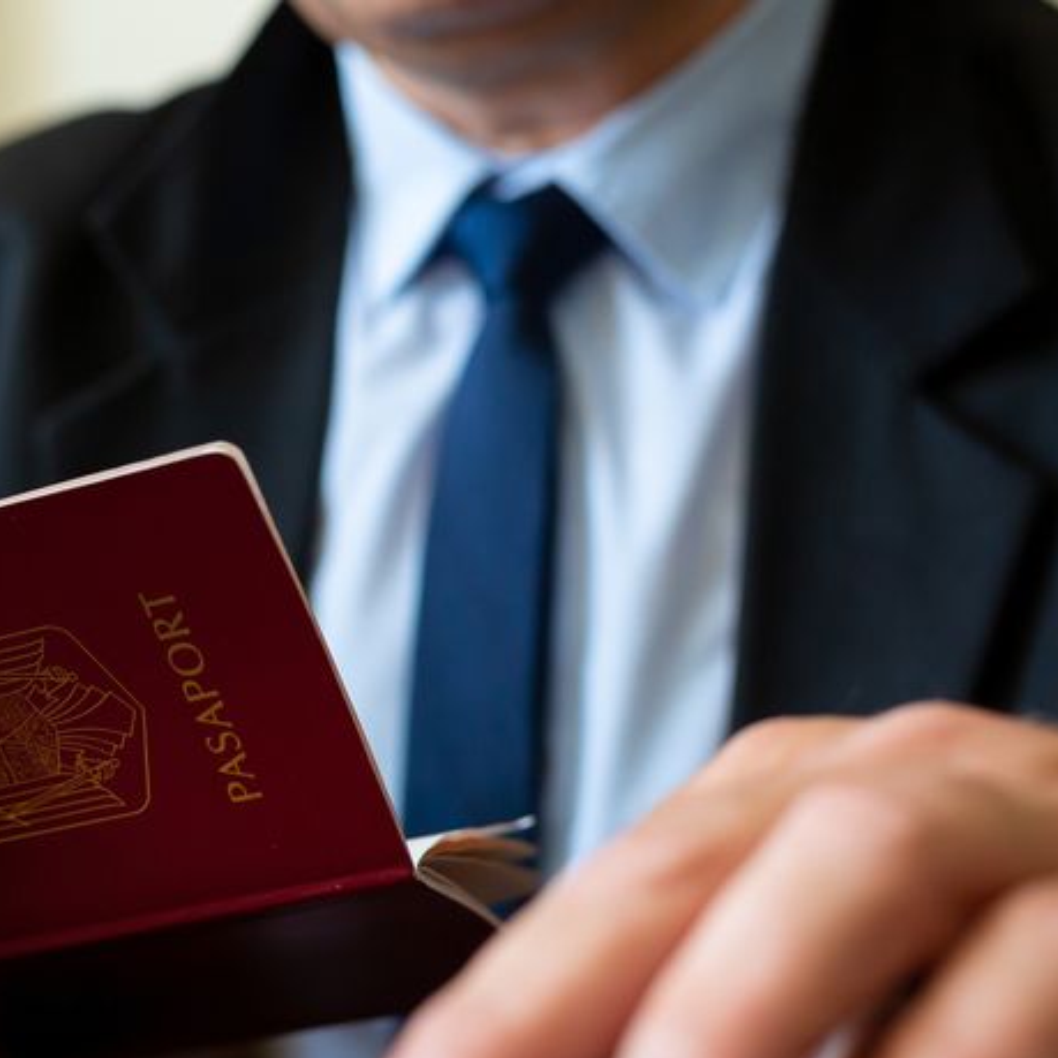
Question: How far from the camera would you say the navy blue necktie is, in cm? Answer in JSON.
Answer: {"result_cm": 89.7}

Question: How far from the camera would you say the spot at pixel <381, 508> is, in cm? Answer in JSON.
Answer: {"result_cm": 94.9}

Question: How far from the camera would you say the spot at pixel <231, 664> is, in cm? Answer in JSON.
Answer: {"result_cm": 57.8}

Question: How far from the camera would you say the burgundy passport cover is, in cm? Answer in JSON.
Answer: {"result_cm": 59.4}

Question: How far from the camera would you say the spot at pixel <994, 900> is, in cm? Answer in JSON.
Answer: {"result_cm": 46.5}

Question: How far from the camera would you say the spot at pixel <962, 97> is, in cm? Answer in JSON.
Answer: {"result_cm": 93.9}

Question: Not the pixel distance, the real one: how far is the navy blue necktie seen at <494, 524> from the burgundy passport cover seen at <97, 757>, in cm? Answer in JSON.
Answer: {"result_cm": 32.1}

